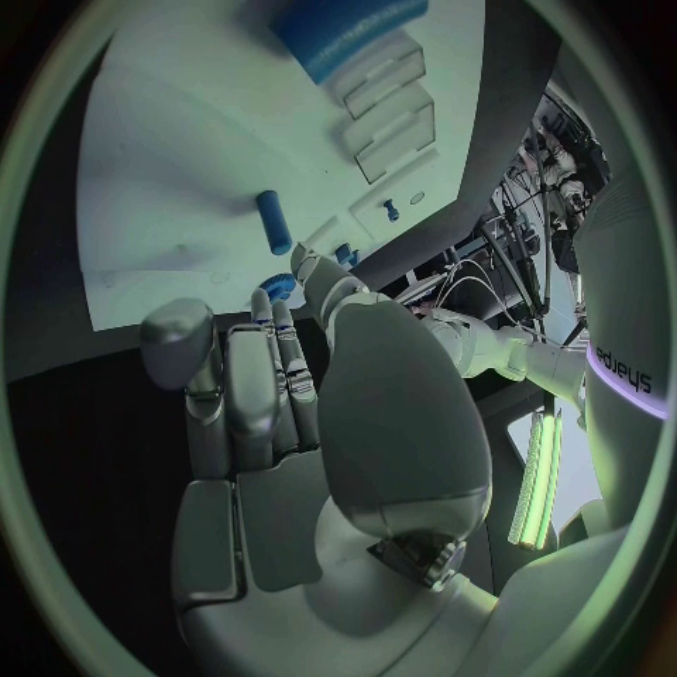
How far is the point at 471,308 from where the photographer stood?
4.397 ft

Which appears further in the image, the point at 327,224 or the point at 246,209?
the point at 327,224

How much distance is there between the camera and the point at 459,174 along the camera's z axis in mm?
193

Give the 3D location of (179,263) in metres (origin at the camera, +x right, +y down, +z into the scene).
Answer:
(-0.137, -0.053, 0.131)

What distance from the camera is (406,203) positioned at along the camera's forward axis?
8.47 inches

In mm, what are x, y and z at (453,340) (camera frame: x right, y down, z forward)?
(234, 5, 327)

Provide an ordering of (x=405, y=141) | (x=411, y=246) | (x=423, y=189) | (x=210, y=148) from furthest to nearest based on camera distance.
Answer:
(x=411, y=246)
(x=423, y=189)
(x=405, y=141)
(x=210, y=148)

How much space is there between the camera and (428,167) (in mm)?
162

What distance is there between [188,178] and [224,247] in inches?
2.93

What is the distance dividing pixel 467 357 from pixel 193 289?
467 millimetres

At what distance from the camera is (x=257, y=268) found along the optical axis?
0.704 ft

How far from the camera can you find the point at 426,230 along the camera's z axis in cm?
35.5

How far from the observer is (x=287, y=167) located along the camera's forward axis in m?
0.115

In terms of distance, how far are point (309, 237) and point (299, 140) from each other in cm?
11.1

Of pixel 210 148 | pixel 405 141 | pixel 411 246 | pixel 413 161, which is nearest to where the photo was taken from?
pixel 210 148

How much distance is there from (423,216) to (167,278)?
0.364 metres

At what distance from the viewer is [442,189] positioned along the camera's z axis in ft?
0.715

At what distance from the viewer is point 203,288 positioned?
18.4cm

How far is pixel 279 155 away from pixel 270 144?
0.46 inches

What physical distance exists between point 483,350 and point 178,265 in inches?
20.56

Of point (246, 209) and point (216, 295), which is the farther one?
point (216, 295)

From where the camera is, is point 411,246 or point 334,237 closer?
point 334,237

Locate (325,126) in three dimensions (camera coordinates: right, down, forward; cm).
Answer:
(-0.6, -11.3, 9.6)
